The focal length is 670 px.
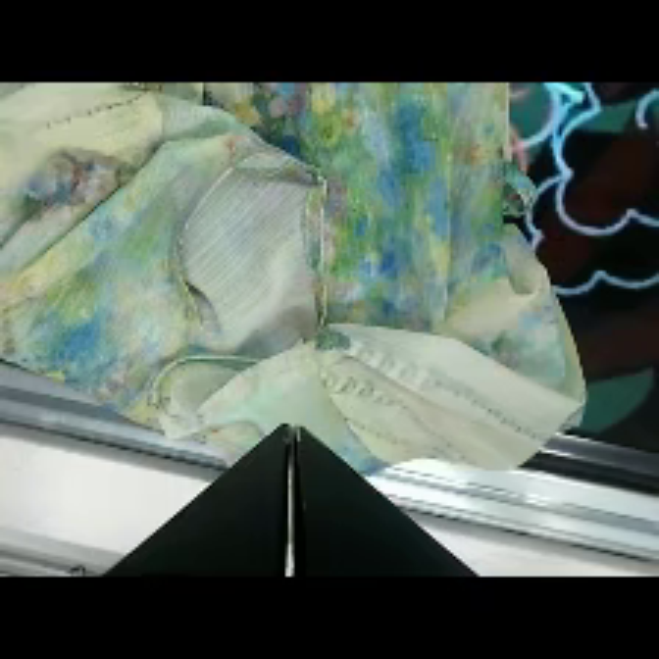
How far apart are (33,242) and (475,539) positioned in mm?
290

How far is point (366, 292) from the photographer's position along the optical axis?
0.35 m

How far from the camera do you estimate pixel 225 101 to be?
34.1 cm

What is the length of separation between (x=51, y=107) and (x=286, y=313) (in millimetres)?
152

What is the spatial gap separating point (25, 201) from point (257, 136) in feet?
0.39

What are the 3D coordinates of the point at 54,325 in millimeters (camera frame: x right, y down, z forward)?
(-124, -21, 362)

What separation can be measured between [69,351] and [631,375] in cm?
31.5

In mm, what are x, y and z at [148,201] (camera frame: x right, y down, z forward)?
(-67, -79, 329)

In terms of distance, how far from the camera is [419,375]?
0.33 m

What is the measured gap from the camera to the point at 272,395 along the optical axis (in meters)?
0.36

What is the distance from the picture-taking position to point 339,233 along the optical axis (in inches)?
13.22

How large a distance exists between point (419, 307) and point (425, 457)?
83 millimetres

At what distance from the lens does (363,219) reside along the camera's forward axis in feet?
1.09

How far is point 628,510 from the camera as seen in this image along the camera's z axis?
1.240ft

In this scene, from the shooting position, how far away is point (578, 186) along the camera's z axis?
36.6 cm

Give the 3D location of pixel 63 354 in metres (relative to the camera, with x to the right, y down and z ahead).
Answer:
(-0.122, -0.005, 0.371)

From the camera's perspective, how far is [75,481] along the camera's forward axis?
16.18 inches

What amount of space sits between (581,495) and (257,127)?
0.27 m
